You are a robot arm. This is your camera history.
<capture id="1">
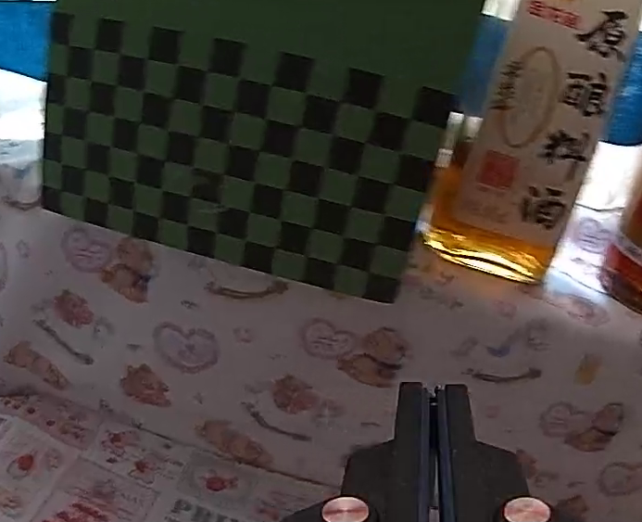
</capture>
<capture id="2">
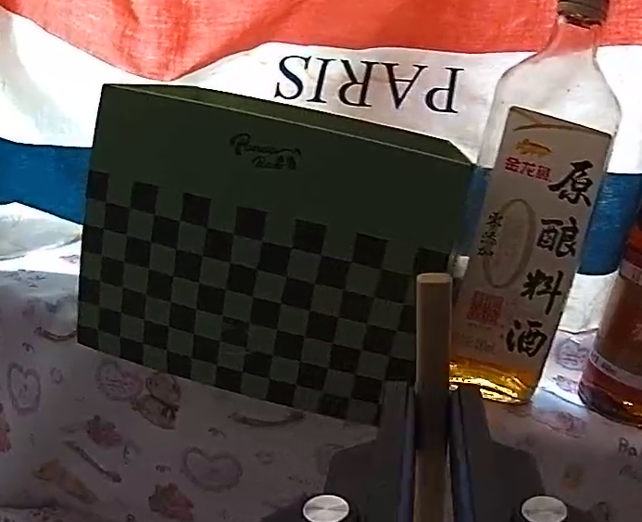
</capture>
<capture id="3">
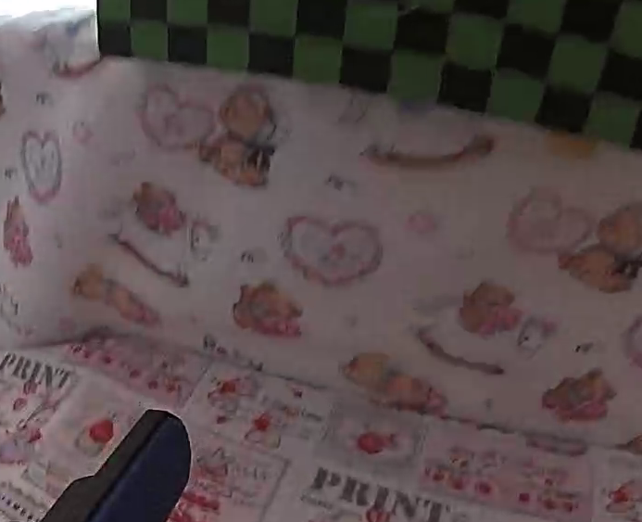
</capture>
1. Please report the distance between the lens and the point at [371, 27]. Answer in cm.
approximately 13.3 cm
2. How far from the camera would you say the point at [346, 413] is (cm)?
approximately 23.5 cm
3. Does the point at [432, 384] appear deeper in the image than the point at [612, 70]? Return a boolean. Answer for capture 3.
true
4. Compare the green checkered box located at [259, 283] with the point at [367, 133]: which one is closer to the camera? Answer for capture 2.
the green checkered box located at [259, 283]
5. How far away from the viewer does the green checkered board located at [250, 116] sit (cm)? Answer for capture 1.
approximately 20.9 cm
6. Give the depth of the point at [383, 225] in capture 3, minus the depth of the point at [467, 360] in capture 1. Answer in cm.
-8.0 cm
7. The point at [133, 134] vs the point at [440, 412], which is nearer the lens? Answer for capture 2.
the point at [440, 412]
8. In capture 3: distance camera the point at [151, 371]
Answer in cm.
approximately 24.7 cm
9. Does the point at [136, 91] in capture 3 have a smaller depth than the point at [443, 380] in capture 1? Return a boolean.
true
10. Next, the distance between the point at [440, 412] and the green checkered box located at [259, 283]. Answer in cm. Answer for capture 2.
approximately 14.7 cm
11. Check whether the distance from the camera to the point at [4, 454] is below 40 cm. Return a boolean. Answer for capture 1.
true
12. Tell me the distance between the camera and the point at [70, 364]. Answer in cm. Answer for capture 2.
approximately 30.2 cm
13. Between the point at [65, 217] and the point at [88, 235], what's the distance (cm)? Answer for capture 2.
approximately 10.2 cm
